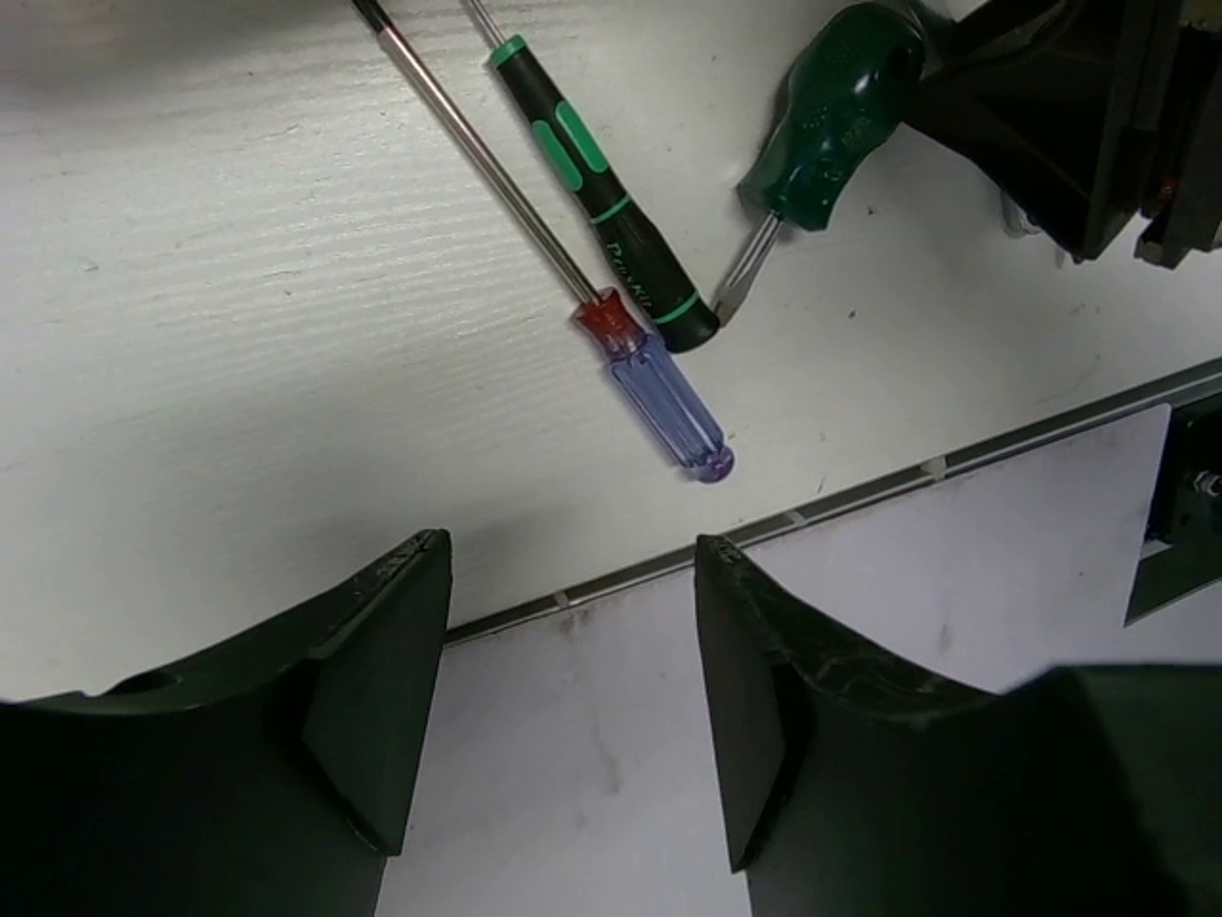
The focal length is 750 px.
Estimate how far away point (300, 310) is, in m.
0.20
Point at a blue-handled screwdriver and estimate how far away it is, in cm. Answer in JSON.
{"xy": [669, 402], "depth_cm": 23.6}
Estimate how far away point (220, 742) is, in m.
0.06
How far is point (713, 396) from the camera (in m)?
0.25
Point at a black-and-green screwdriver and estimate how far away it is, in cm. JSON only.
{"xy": [602, 201], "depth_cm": 20.8}
